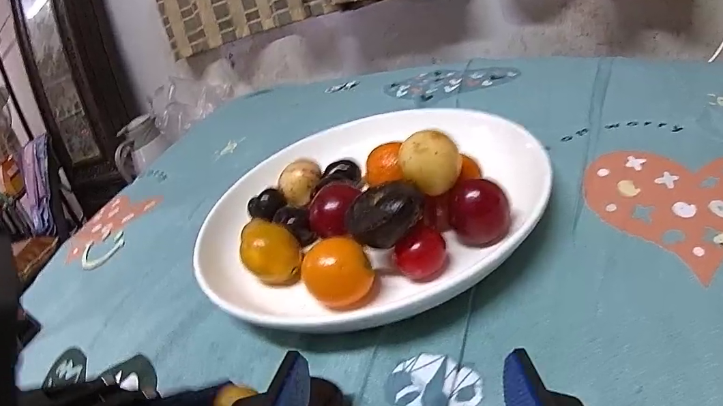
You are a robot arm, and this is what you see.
To bring the white plate seen at (511, 157) to the large dark wrinkled fruit seen at (382, 215), is the motion to the right or to the left in the image?
left
Hey, the place where the yellow fruit seen at (428, 153) is: how would the large dark wrinkled fruit seen at (382, 215) have to move to get there, in the camera's left/right, up/down and forward/back? Give it in mm.
24 millimetres to the right / 36 millimetres up / 9 millimetres forward
Please say whether the large dark wrinkled fruit seen at (382, 215) is too wide for gripper fingers that open to 70 millimetres. (Y/N)
N
